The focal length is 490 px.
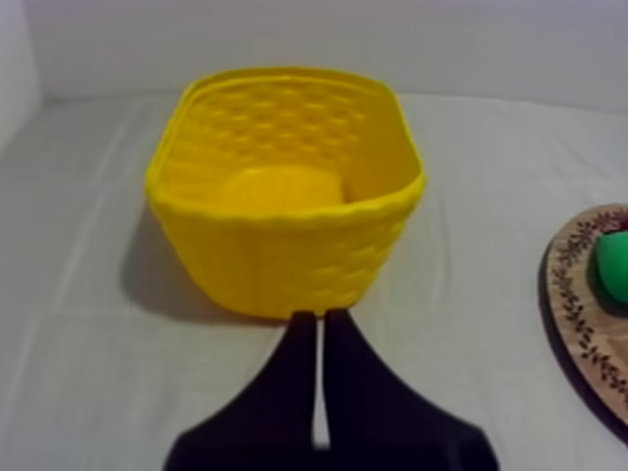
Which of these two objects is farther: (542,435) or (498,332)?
(498,332)

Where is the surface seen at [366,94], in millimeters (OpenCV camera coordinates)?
(51, -136, 453)

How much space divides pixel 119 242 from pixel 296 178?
194mm

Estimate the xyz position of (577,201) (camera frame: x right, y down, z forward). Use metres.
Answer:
(0.307, -0.041, 0.506)

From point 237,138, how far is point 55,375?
0.939 feet

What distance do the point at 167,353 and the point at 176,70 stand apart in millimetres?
467

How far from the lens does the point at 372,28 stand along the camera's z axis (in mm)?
637

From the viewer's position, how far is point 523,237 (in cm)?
45.7

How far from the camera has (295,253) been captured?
31.7cm

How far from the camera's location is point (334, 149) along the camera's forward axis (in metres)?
0.502

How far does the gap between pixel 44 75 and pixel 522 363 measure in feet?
2.469

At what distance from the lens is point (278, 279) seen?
0.337m

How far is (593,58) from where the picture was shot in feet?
2.126

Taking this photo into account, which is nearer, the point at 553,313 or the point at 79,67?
the point at 553,313

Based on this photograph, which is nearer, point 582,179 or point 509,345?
point 509,345

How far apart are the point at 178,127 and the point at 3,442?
0.293m

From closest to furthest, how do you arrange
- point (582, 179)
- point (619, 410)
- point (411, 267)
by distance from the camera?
point (619, 410), point (411, 267), point (582, 179)

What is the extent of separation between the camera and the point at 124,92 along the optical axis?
683 mm

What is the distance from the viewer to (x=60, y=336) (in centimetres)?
36.5

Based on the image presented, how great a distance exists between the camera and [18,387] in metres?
0.322

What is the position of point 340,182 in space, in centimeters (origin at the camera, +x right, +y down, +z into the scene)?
(2.7, -5.6, 50.5)

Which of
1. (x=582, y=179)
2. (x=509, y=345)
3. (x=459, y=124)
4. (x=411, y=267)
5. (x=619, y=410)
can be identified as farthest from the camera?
(x=459, y=124)

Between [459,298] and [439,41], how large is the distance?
42.2 centimetres
